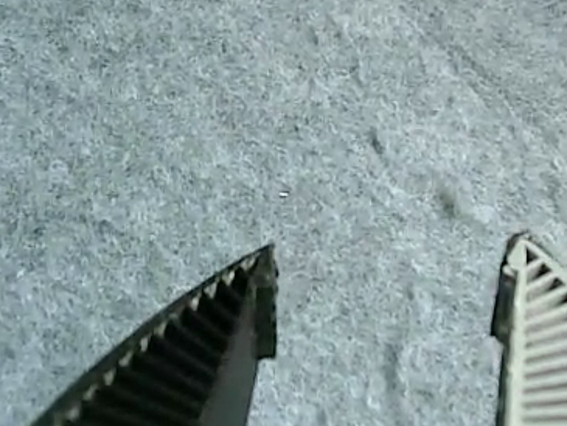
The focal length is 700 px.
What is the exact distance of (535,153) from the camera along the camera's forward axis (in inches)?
8.80

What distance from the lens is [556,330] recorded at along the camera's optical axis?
4.03 inches

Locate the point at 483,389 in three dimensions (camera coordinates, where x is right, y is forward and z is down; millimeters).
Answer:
(56, 199, 49)

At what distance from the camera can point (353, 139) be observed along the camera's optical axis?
217 mm

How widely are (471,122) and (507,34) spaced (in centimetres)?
3.8

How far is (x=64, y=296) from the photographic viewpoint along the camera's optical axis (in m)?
0.194

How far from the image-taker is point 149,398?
3.77 inches

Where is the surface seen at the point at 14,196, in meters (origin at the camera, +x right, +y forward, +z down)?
(-0.075, 0.200, -0.005)

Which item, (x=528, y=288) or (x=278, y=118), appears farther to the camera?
(x=278, y=118)

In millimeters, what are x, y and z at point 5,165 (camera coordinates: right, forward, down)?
(-78, 202, -14)

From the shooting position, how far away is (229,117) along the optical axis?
0.215m

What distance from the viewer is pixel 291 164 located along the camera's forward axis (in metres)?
0.212

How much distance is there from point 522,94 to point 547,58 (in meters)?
0.018

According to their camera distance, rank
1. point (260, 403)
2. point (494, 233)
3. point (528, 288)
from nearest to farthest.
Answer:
1. point (528, 288)
2. point (260, 403)
3. point (494, 233)

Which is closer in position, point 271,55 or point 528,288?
point 528,288

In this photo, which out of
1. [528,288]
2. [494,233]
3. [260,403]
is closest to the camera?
[528,288]

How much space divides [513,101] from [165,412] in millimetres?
175

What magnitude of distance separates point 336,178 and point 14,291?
0.311 ft

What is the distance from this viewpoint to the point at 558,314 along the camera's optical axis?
10.6cm

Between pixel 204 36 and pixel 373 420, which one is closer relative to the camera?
pixel 373 420

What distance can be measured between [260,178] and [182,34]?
0.176 ft

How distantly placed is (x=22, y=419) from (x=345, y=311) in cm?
8.8

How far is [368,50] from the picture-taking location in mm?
227
